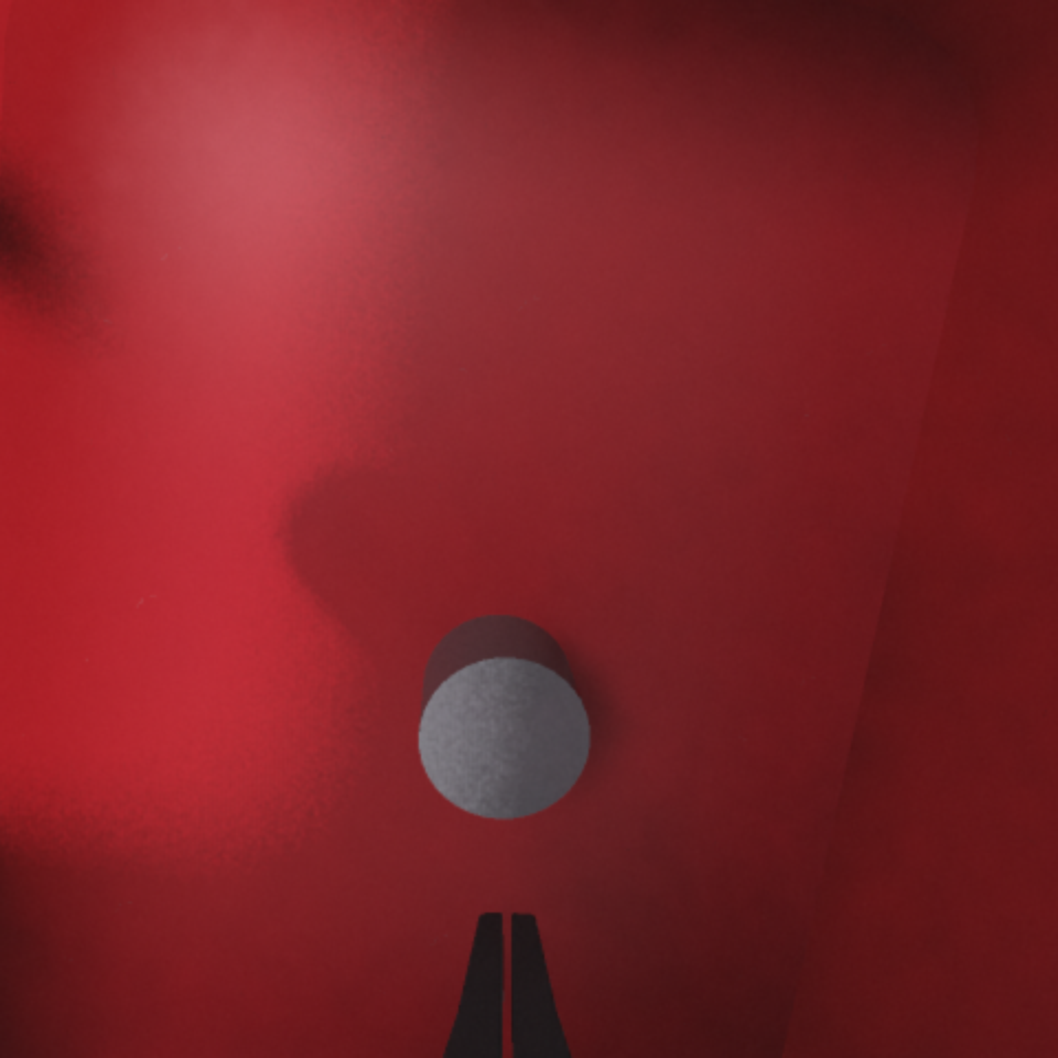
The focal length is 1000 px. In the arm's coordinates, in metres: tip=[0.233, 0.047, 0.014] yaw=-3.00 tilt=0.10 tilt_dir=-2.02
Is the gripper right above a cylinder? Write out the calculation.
Cylinder: pixel (501, 719)
Where the gripper would land: (493, 792)
Gap right in the image: about 0.000 m
Gap up in the image: about 0.010 m
Image right, in the arm's axes = (cos(yaw), sin(yaw)) = (cos(-3.00), sin(-3.00)) = (-0.990, -0.141)
Image up, in the arm's axes = (-sin(yaw), cos(yaw)) = (0.141, -0.990)
Move = gap right * image right + gap up * image up = 0.000 * (-0.990, -0.141) + 0.010 * (0.141, -0.990) = (0.001, -0.010) m
Goal = tip + move = (0.233, 0.047) + (0.001, -0.010) = (0.234, 0.037) m
Distance to move = sqrt(0.001^2 + (-0.010)^2) = 0.010 m
Lined up (within 0.02 m)? 0.010 < 0.02, so yes
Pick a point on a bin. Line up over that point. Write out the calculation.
Bin: pixel (422, 406)
Where the gripper would land: (493, 792)
Gap right in the image: about -0.010 m
Gap up in the image: about 0.050 m
Image right, in the arm's axes = (cos(yaw), sin(yaw)) = (cos(-3.00), sin(-3.00)) = (-0.990, -0.141)
Image up, in the arm's axes = (-sin(yaw), cos(yaw)) = (0.141, -0.990)
Move = gap right * image right + gap up * image up = -0.010 * (-0.990, -0.141) + 0.050 * (0.141, -0.990) = (0.017, -0.048) m
Goal = tip + move = (0.233, 0.047) + (0.017, -0.048) = (0.250, -0.001) m
Distance to move = sqrt(0.017^2 + (-0.048)^2) = 0.051 m
Already lined up (within 0.02 m)? 0.051 >= 0.02, so no
